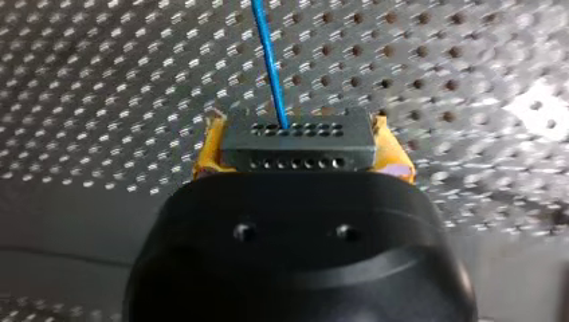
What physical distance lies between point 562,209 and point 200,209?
0.26 meters

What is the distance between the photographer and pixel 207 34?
0.28 meters

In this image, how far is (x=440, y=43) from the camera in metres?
0.25

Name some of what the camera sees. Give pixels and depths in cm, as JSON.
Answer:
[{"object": "dark perforated connector block", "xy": [299, 134], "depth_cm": 12.7}]

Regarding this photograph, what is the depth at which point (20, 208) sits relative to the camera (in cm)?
35.6

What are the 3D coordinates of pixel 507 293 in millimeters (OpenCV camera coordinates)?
(152, 87, 274)

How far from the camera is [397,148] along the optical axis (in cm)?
12.9

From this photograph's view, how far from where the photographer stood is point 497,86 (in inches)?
9.72

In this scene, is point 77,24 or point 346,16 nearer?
point 346,16

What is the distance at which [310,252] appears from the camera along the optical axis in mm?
72

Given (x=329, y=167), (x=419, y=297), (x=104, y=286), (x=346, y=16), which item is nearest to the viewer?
(x=419, y=297)

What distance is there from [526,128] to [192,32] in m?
0.23

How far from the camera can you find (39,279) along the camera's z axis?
0.37m

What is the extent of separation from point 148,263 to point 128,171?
0.26 m

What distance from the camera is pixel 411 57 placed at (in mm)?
254

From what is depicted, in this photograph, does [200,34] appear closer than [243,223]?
No

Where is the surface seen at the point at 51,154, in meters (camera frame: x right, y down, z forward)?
(-0.192, -0.008, 0.334)

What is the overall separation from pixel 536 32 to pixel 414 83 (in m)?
0.07
